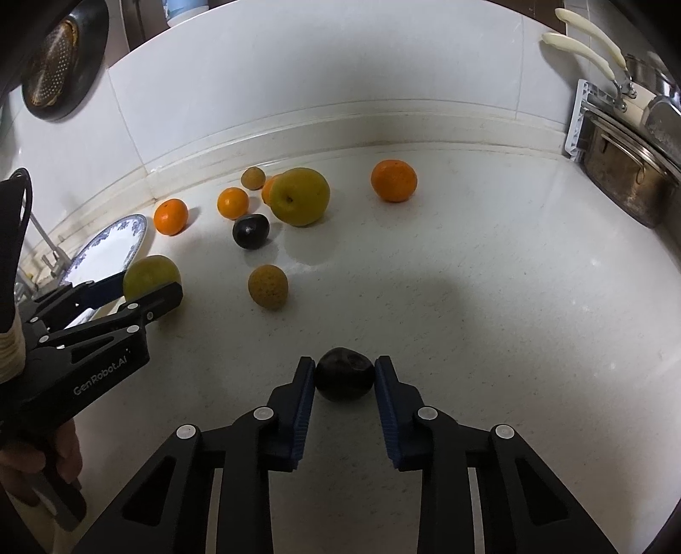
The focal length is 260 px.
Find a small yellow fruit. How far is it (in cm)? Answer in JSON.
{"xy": [268, 283], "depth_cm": 15.0}
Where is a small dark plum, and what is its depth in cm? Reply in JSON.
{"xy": [344, 373], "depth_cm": 10.9}
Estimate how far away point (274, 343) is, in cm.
14.7
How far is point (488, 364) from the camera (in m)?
0.12
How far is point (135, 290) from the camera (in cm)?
13.7
